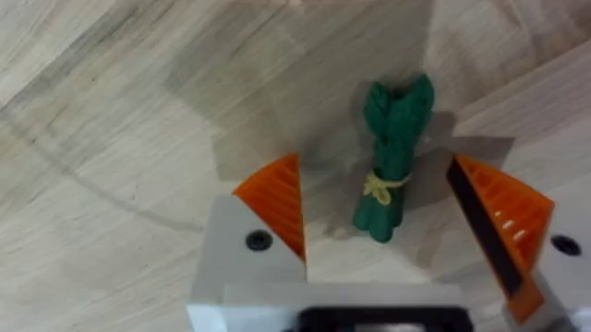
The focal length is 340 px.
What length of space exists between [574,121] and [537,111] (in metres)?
0.024

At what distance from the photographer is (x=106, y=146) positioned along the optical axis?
0.196 m

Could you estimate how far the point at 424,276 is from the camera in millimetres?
253

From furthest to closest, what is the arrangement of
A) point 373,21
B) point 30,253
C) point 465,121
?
1. point 30,253
2. point 465,121
3. point 373,21

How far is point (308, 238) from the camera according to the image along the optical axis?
0.765 feet

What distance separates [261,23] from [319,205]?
4.55 inches

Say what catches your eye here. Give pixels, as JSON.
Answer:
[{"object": "yellow band", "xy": [378, 187]}]

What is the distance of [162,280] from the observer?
252 millimetres

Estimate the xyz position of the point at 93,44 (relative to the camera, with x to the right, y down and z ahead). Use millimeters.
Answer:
(-97, -61, 164)

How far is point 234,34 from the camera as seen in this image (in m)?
0.164

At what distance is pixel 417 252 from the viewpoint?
0.241 m

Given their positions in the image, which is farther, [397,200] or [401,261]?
[401,261]

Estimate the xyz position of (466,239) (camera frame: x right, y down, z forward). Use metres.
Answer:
(0.122, 0.049, 0.236)

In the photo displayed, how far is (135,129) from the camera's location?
191 millimetres

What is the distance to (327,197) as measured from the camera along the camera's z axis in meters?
0.217

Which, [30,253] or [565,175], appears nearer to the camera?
[565,175]

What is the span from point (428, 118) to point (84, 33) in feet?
0.569

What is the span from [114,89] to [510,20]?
20.7 cm
